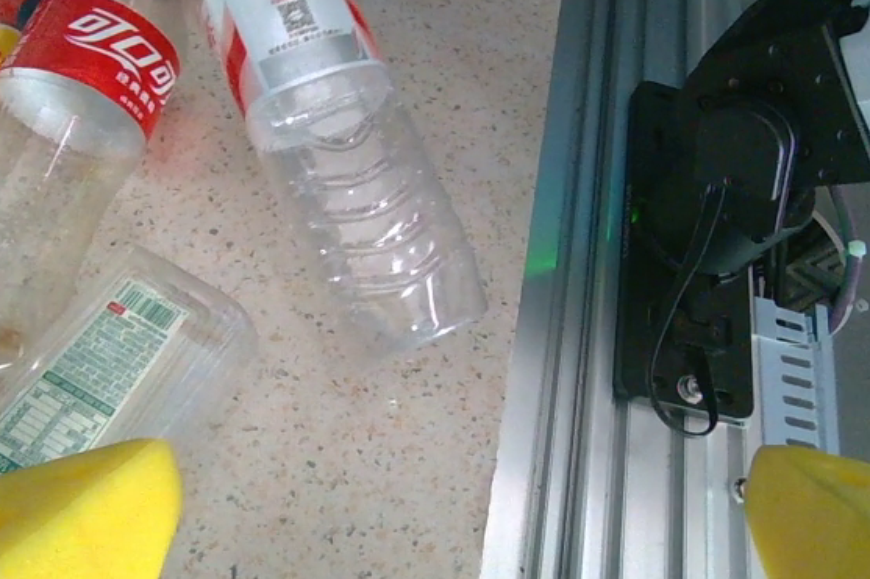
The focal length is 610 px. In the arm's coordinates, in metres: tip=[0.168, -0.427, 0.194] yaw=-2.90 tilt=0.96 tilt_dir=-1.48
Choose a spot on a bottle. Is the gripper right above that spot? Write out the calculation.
Bottle: pixel (82, 89)
Spot straight below the gripper: (371, 529)
Offset right in the image ≈ -0.133 m
Offset up in the image ≈ 0.156 m
Image right, in the arm's axes = (cos(yaw), sin(yaw)) = (cos(-2.90), sin(-2.90)) = (-0.971, -0.239)
Image up, in the arm's axes = (-sin(yaw), cos(yaw)) = (0.239, -0.971)
Move = offset right · image right + offset up · image up = -0.133 · (-0.971, -0.239) + 0.156 · (0.239, -0.971) = (0.166, -0.120) m
Target = tip + move = (0.168, -0.427) + (0.166, -0.120) = (0.334, -0.547) m
Length of the move = √(0.166² + (-0.120)²) = 0.205 m
Lined up (within 0.02 m)? 0.205 ≥ 0.02, so no
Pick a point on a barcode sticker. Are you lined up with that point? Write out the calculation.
Barcode sticker: pixel (61, 417)
Spot straight below the gripper: (371, 529)
Offset right in the image ≈ -0.107 m
Offset up in the image ≈ 0.027 m
Image right, in the arm's axes = (cos(yaw), sin(yaw)) = (cos(-2.90), sin(-2.90)) = (-0.971, -0.239)
Image up, in the arm's axes = (-sin(yaw), cos(yaw)) = (0.239, -0.971)
Move = offset right · image right + offset up · image up = -0.107 · (-0.971, -0.239) + 0.027 · (0.239, -0.971) = (0.110, -0.001) m
Target = tip + move = (0.168, -0.427) + (0.110, -0.001) = (0.278, -0.428) m
Length of the move = √(0.110² + (-0.001)²) = 0.110 m
Lined up (within 0.02 m)? 0.110 ≥ 0.02, so no
